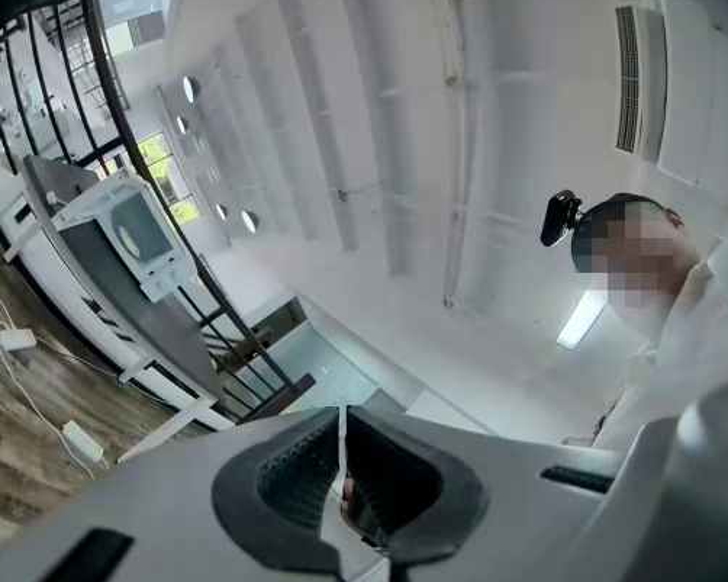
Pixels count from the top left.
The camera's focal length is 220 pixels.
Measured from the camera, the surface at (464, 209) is 241.3 cm away.
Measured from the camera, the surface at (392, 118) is 259.2 cm away.
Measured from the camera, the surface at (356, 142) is 322.2 cm away.
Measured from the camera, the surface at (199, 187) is 594.5 cm away.
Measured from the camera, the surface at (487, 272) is 272.5 cm away.
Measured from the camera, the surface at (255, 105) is 389.0 cm away.
